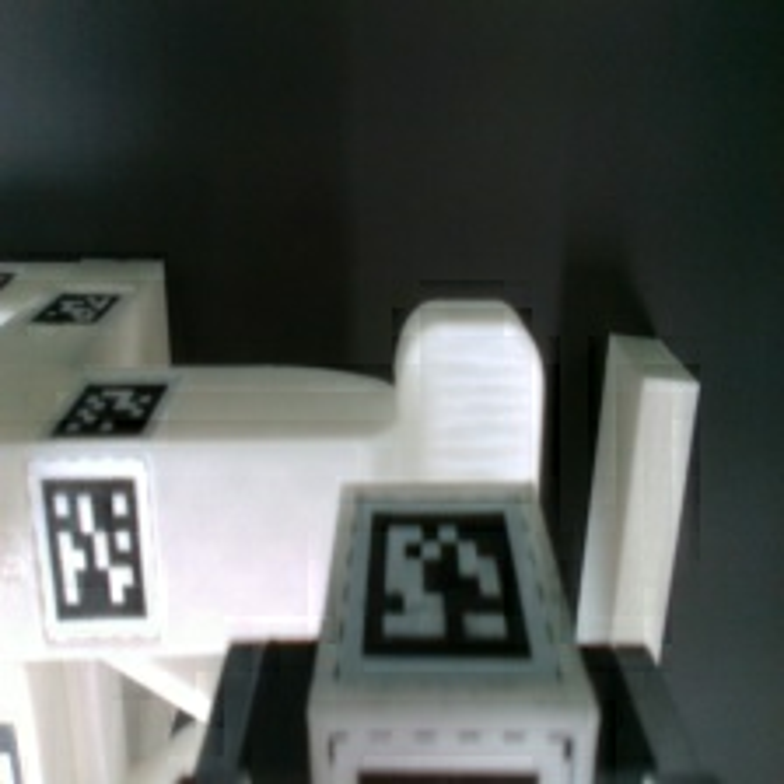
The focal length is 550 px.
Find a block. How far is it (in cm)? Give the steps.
Position in the image: (649, 400)
Edges: (591, 491), (682, 501)
Span in the image = sqrt((682 - 591)^2 + (501 - 491)^2) = 92 px
Actual span ≈ 3.6 cm
Depth = focal length * actual span / span in the image = 550 * 3.6 / 92 = 21.5 cm
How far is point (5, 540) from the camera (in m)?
0.124
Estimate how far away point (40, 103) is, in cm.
20.2
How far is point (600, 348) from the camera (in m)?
0.229
